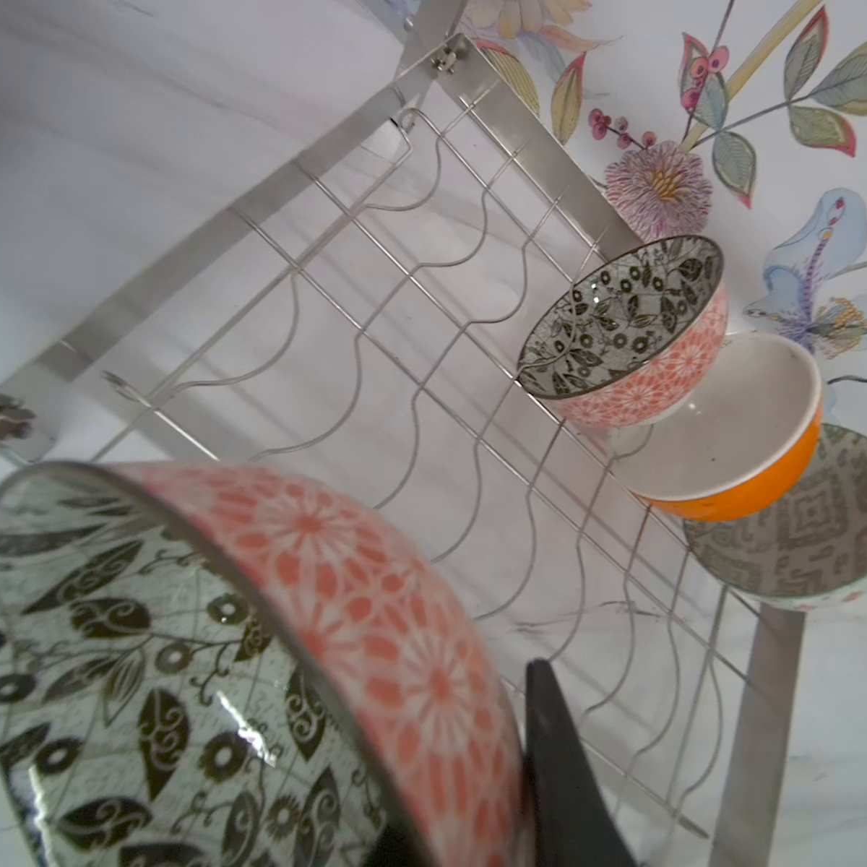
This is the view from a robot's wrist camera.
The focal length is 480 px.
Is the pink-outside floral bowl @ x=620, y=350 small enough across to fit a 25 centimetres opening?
yep

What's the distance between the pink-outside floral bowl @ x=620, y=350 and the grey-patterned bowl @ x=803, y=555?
roughly 16.6 centimetres

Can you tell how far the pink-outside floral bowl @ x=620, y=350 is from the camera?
roughly 30.1 centimetres

